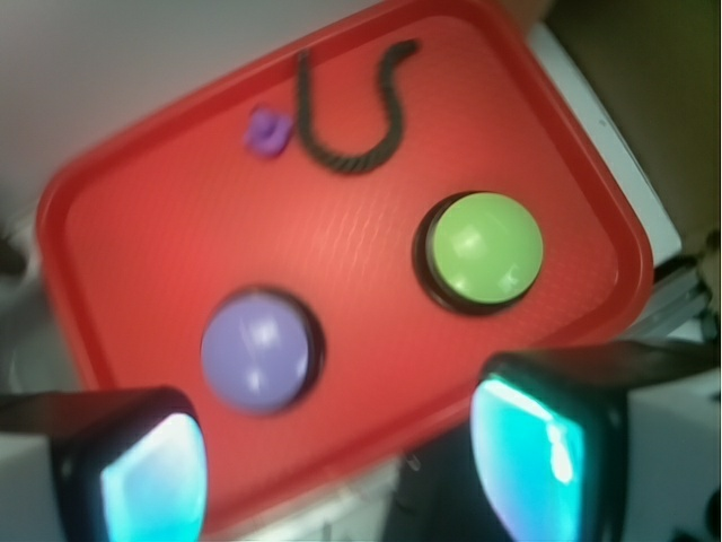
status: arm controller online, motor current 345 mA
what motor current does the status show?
the status shows a motor current of 345 mA.
The point at x=188, y=225 and the point at x=426, y=507: which one is nearer to the camera?
The point at x=426, y=507
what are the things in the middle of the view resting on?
a red plastic tray
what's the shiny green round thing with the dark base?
it looks like a domed push button.
From the camera's point of view, is the point at x=610, y=145 more than 10 centimetres away?
Yep
depth from camera for the point at x=357, y=134
Report lengths in centimeters.
28.8 centimetres
Camera distance of the spot at x=269, y=132? Report lengths in centimeters.
28.2 centimetres
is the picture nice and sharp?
no, it's rather blurry and soft, especially toward the edges.
